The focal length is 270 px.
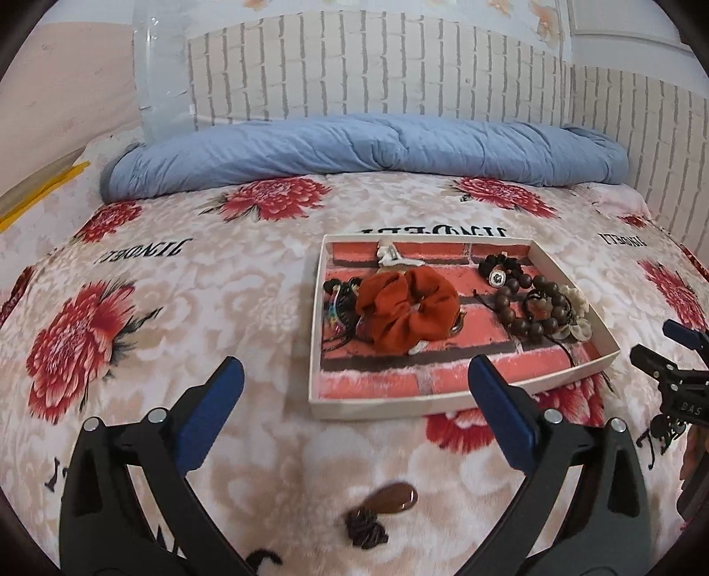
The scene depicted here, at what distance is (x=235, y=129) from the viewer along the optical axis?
2.310ft

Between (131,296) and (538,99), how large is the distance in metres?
1.642

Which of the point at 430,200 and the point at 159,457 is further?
the point at 430,200

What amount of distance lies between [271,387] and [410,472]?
0.439ft

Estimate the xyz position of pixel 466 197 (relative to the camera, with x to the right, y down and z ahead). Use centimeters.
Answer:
(26.2, -19.8, 58.2)

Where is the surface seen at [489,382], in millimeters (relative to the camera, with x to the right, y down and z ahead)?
(51, 38, 89)

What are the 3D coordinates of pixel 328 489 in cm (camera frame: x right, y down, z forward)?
(-1.8, 14.6, 15.2)

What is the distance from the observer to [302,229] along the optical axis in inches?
17.64

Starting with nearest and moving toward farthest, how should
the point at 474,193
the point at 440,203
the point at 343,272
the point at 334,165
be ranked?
the point at 343,272 < the point at 440,203 < the point at 474,193 < the point at 334,165

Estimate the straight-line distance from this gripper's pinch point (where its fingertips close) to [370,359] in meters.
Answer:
0.118

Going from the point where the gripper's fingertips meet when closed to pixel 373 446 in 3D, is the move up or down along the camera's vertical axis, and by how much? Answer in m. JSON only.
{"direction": "down", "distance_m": 0.089}

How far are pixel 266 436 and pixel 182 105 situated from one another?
127.8 cm

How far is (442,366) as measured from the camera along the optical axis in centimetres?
23.4

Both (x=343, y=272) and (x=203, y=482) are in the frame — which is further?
(x=343, y=272)

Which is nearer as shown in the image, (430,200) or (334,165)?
(430,200)

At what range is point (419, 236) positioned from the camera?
1.200 feet

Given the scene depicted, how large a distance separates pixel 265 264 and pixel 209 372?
0.177m

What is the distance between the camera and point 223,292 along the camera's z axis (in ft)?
1.042

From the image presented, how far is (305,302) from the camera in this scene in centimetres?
30.1

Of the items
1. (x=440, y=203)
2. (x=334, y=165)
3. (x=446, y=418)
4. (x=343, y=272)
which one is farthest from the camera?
(x=334, y=165)

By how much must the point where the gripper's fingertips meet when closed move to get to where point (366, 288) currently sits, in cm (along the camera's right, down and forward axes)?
(1.0, -3.0, 10.1)

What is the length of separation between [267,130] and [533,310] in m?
0.787

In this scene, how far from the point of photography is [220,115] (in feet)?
2.954

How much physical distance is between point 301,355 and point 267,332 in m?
0.047

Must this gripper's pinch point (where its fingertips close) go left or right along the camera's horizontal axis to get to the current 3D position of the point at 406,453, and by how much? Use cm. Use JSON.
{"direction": "right", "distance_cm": 4.0}

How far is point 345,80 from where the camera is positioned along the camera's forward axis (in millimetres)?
876

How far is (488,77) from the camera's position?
0.850 meters
